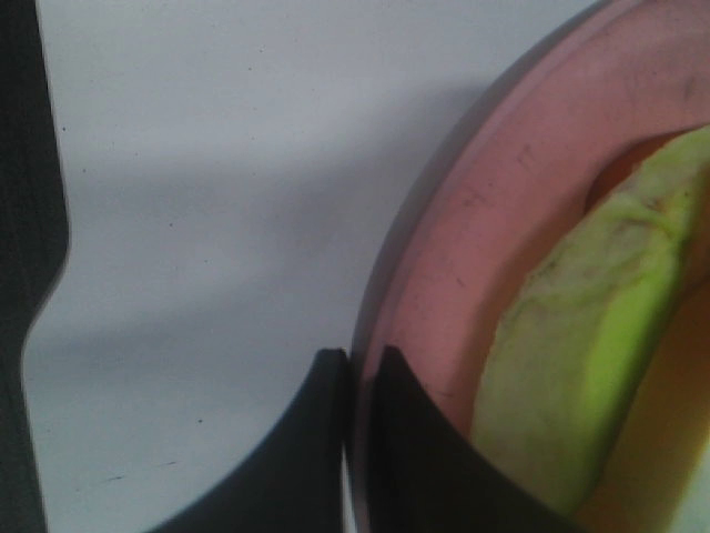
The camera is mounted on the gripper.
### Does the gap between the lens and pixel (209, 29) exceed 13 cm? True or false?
True

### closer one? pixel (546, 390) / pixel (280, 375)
Pixel (546, 390)

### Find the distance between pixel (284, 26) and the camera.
22.3 cm

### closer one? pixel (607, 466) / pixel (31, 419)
Pixel (607, 466)

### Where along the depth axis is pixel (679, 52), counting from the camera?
12.4 cm

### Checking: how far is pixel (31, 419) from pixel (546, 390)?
21.2 cm

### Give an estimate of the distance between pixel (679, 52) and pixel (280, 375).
21.3 cm

